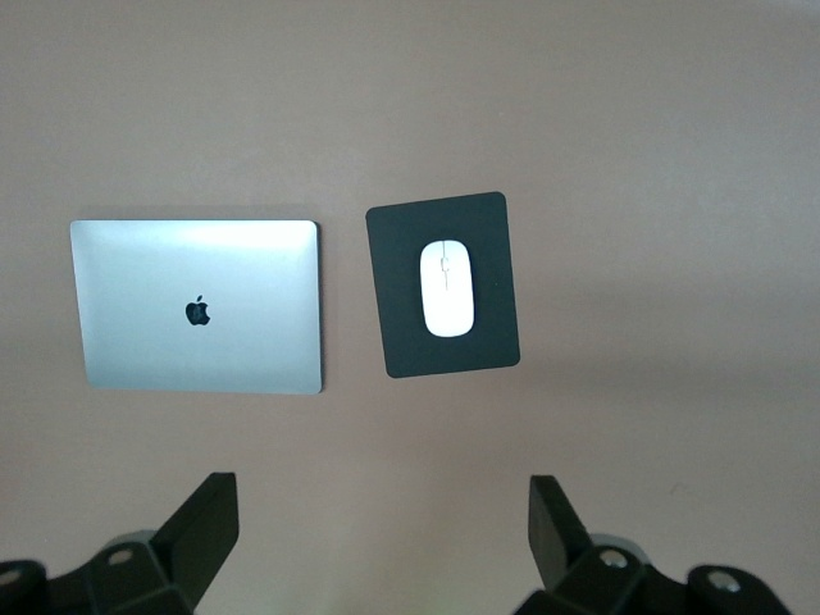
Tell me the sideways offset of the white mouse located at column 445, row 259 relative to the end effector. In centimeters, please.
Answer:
5 cm right.
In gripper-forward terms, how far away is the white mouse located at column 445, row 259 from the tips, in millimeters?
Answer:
416 mm.
